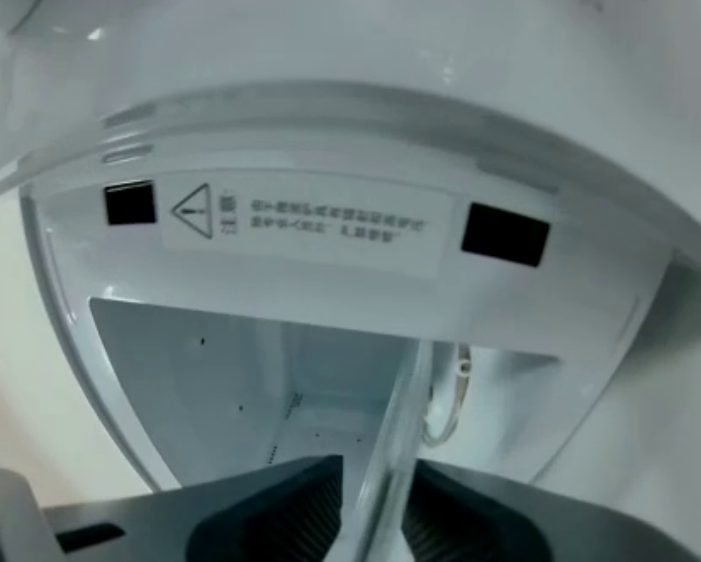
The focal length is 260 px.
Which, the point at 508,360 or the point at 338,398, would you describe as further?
the point at 338,398

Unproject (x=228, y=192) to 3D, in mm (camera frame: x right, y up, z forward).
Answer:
(-28, 21, 57)

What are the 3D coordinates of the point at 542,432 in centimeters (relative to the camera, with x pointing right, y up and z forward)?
(8.8, -6.6, 8.6)

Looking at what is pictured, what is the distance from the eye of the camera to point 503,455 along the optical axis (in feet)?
0.342

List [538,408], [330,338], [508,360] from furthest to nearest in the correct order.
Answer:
[330,338], [508,360], [538,408]

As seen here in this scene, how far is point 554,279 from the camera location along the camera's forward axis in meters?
0.058

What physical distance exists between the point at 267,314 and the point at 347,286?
24 mm

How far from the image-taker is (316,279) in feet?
0.210

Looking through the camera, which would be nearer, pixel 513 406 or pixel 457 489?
pixel 457 489

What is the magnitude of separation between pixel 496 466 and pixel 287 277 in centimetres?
14.9

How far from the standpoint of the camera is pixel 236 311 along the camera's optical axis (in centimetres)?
7.2

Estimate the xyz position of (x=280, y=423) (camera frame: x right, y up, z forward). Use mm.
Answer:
(-107, -208, 338)

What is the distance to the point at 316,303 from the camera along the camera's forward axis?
0.217 ft

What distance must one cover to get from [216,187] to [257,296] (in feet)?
0.094

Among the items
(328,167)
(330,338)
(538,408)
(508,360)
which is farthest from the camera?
(330,338)

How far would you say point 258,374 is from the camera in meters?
0.307

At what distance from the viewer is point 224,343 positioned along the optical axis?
23.0cm

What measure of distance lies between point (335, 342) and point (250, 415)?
154 millimetres

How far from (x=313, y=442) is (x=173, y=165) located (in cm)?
37.6

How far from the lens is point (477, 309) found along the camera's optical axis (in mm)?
63

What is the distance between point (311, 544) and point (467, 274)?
0.353 ft

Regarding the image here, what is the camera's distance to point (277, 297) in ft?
0.218

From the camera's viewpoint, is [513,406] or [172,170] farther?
[513,406]
